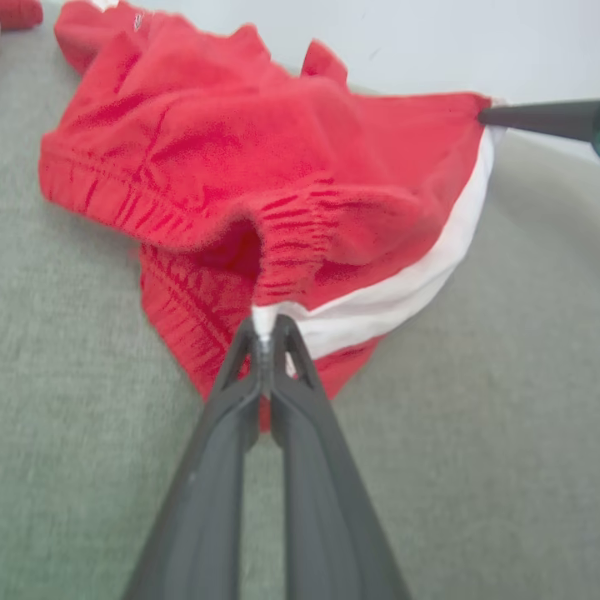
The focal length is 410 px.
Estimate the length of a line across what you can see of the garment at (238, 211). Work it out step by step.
True size ≈ 18.8 cm
Edges: (40, 176), (464, 252)
Size in the image = √((464 − 40)² + (252 − 176)²) = 431 px
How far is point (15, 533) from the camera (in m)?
0.101
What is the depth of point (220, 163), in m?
0.142
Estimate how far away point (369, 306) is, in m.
0.150
